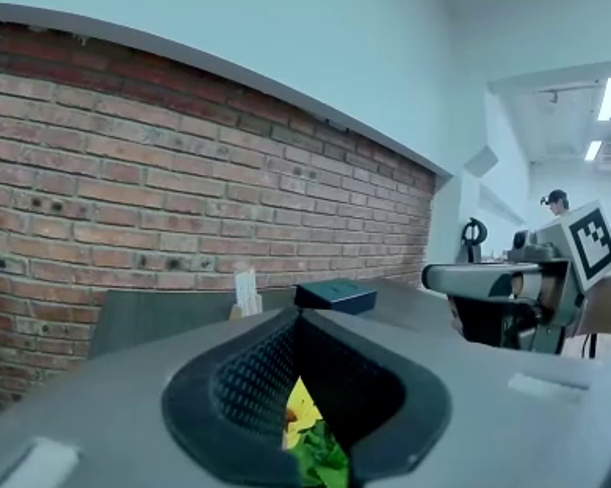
For the log: distance between the surface at column 361, row 186 and the surface at column 289, row 39 in centimeters? Number only. -> 66.7
For the log: distance between the surface at column 353, row 185 and the surface at column 401, row 279 in centimeters? Number only. -> 72.2
For the log: distance between the surface at column 367, row 200 and the surface at column 212, row 44 in centimeters? Number only. -> 87.5
quick q: the surface at column 361, row 186 farther from cam than the surface at column 401, row 279? -> No.
Give the range difference of the surface at column 289, row 39 relative to the surface at column 212, row 44. I need it in centimeters. Number only. -> 11.1
Find which of the surface at column 119, row 272 and the surface at column 367, row 200 lies farther from the camera. -> surface at column 367, row 200
How far back from the lens is the surface at column 353, row 185 in centimeters? Number only. -> 99.3
